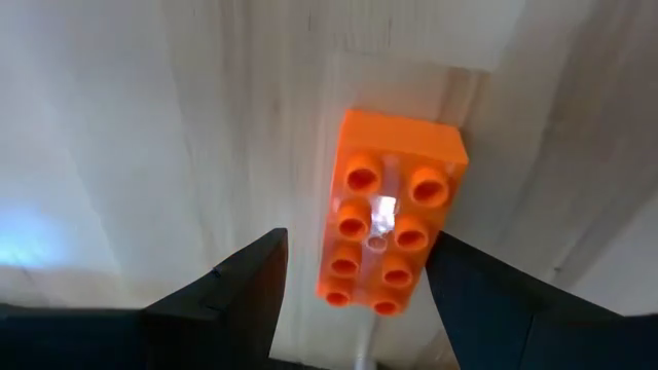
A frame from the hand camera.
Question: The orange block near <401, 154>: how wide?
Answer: 30mm

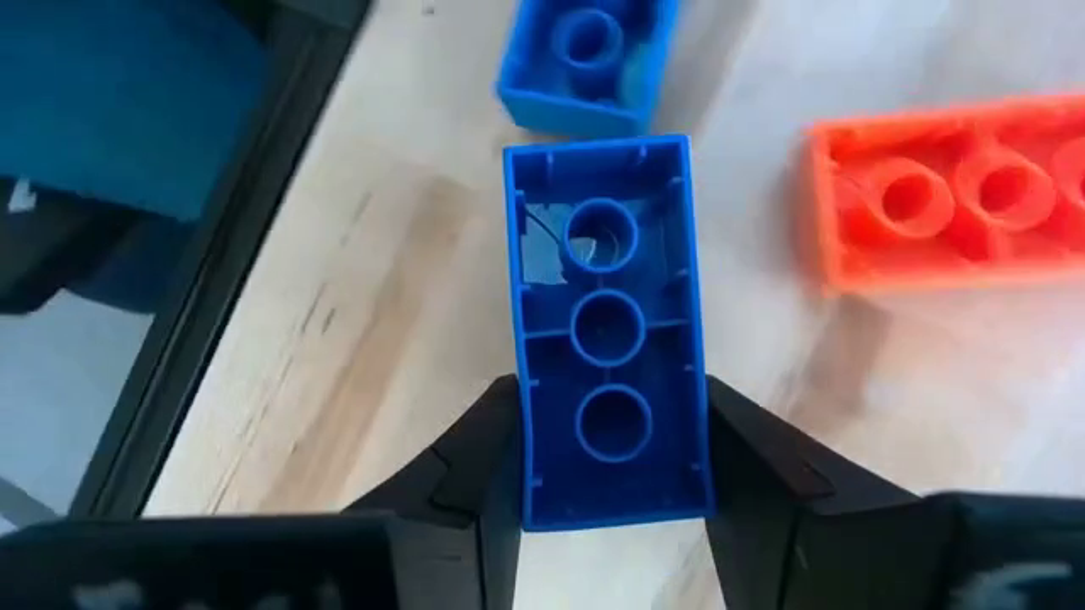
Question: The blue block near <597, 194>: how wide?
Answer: 30mm

